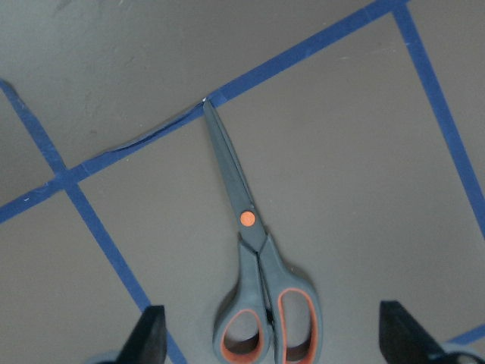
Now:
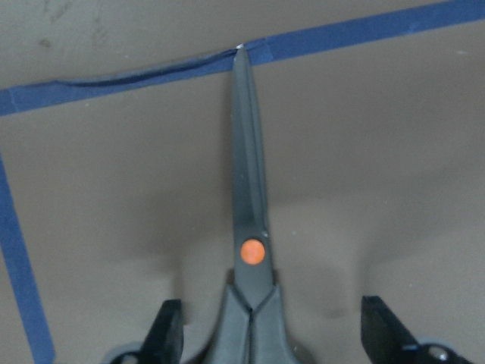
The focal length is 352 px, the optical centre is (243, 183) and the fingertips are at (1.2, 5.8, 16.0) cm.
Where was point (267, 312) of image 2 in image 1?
[266, 251]
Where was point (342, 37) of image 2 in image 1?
[265, 73]
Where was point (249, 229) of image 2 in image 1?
[242, 206]
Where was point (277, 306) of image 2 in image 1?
[271, 246]
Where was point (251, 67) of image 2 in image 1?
[215, 109]
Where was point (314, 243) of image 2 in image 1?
[284, 203]
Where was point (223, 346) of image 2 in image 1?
[245, 277]
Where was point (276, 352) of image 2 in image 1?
[278, 272]
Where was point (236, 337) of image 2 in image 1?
[252, 269]
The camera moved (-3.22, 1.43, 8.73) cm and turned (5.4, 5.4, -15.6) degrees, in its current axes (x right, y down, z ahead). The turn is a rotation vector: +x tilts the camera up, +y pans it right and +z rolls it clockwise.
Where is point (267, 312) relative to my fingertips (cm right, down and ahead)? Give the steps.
Match in image 1: (266, 251)
Lens distortion: small
With the camera's turn undone = (266, 251) rotated by (-5.4, -5.4, 15.6) degrees = (209, 285)
Parallax in x = 209 - 267 = -58 px
Pixels from centre = 209 - 243 = -34 px
Depth = (focal length * move right - pixels from centre * move ahead) / parallax = (352 * (-3.22) - (-34) * 8.73) / (-58) = (-1133.44 - (-296.82)) / (-58) = -836.62 / (-58) = 14.4 cm
Right of the camera = (x - centre x) * depth / focal length = (267 - 243) * 14.4 / 352 = 1.0 cm
Down from the camera = (y - centre y) * depth / focal length = (312 - 183) * 14.4 / 352 = 5.3 cm
From the fingertips = (right, down, depth) - fingertips = (1.0, 5.3, 14.4) - (1.2, 5.8, 16.0) = (-0.2, -0.5, -1.6) cm
Is that point where the fingertips would close? yes
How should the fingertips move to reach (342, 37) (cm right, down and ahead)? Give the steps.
Match in image 1: (265, 73)
Lens distortion: small
With the camera's turn undone = (265, 73) rotated by (-5.4, -5.4, 15.6) degrees = (256, 114)
Parallax in x = 256 - 342 = -86 px
Pixels from centre = 256 - 243 = 13 px
Depth = (focal length * move right - pixels from centre * move ahead) / parallax = (352 * (-3.22) - 13 * 8.73) / (-86) = (-1133.44 - 113.49) / (-86) = -1246.93 / (-86) = 14.5 cm
Right of the camera = (x - centre x) * depth / focal length = (342 - 243) * 14.5 / 352 = 4.1 cm
Down from the camera = (y - centre y) * depth / focal length = (37 - 183) * 14.5 / 352 = -6.0 cm
From the fingertips = (right, down, depth) - fingertips = (4.1, -6.0, 14.5) - (1.2, 5.8, 16.0) = (2.9, -11.8, -1.5) cm
Is that point where the fingertips would close? no
